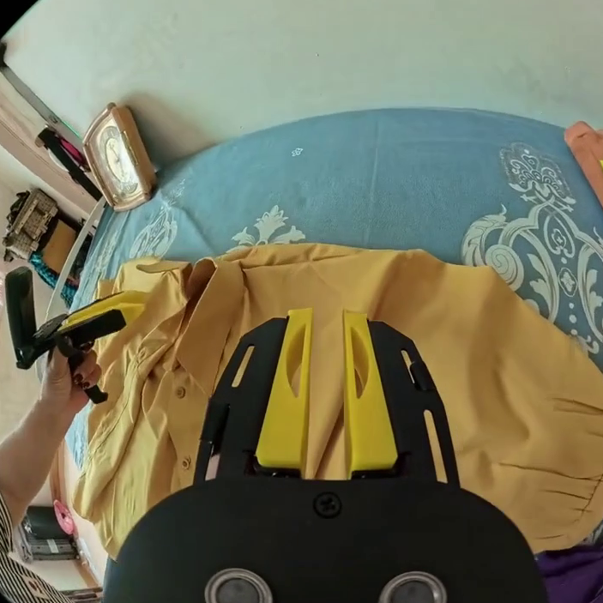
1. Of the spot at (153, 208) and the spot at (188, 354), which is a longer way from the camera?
Looks like the spot at (153, 208).
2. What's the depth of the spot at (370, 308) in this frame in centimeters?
The camera is 22.8 cm from the spot at (370, 308).
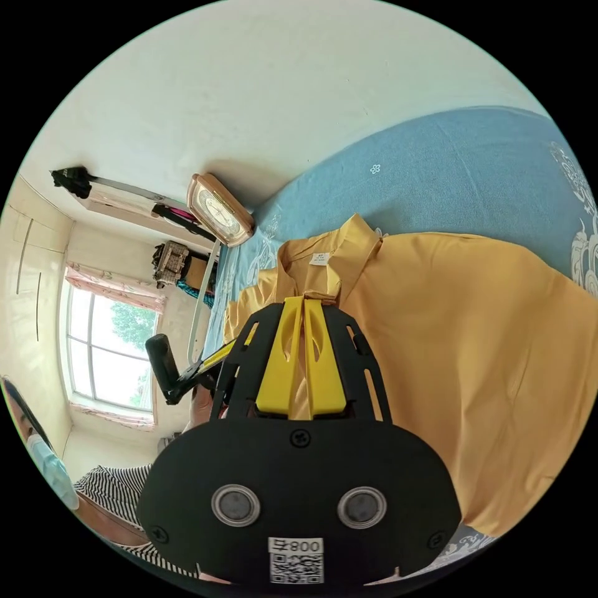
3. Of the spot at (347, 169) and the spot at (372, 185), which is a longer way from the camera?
Looks like the spot at (347, 169).
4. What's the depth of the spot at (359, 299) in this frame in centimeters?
The camera is 23.7 cm from the spot at (359, 299).
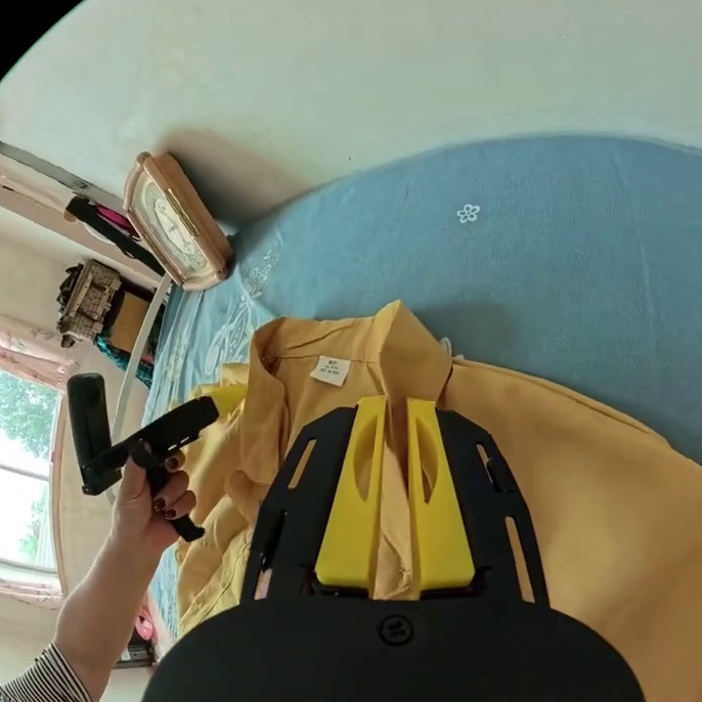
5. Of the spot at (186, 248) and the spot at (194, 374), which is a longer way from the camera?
Looks like the spot at (186, 248).
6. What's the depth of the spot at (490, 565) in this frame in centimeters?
The camera is 4.8 cm from the spot at (490, 565).
